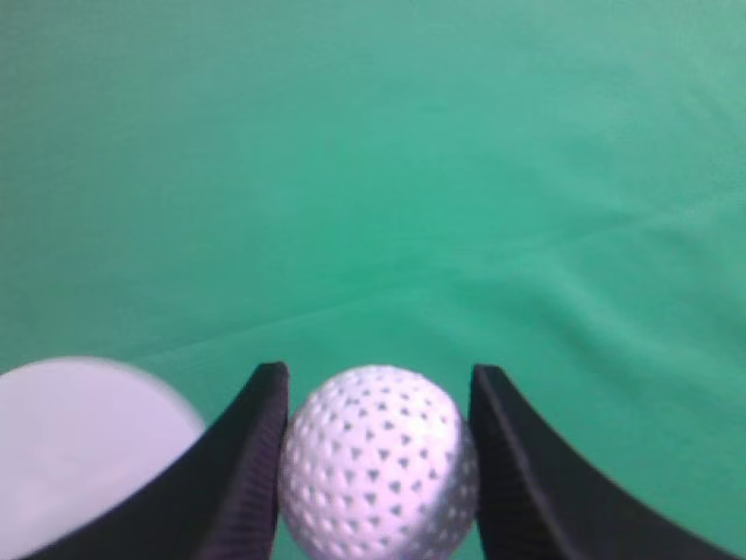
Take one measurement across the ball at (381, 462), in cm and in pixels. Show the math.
Real size ≈ 3.4 cm
Edges: (282, 462), (476, 462)
Size in pixels = 476 − 282 = 194 px
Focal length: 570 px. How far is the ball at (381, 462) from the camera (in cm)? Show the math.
Distance = focal length × real size ÷ size in pixels = 570 × 3.4 ÷ 194 = 10.0 cm
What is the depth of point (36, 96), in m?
0.245
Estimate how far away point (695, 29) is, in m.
0.230
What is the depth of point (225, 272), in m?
0.247
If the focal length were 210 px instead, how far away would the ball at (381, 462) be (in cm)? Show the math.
Distance = focal length × real size ÷ size in pixels = 210 × 3.4 ÷ 194 = 3.7 cm
